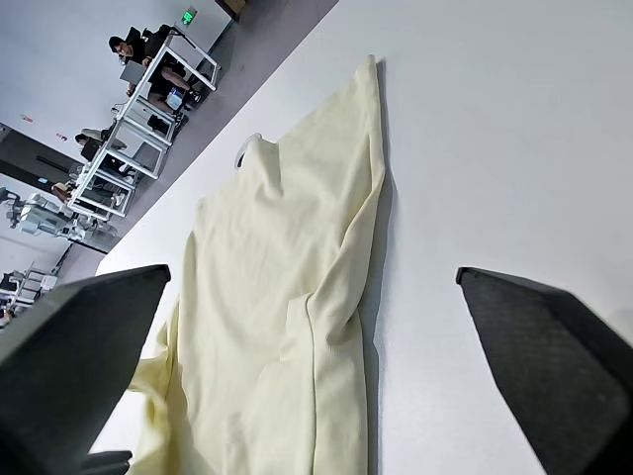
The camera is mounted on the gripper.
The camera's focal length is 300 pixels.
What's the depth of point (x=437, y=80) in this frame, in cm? 21.5 cm
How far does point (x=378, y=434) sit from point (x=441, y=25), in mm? 290 mm
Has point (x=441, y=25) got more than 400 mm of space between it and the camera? No
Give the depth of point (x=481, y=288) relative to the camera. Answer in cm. 8.6 cm
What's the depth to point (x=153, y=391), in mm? 297 mm
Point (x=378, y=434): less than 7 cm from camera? No
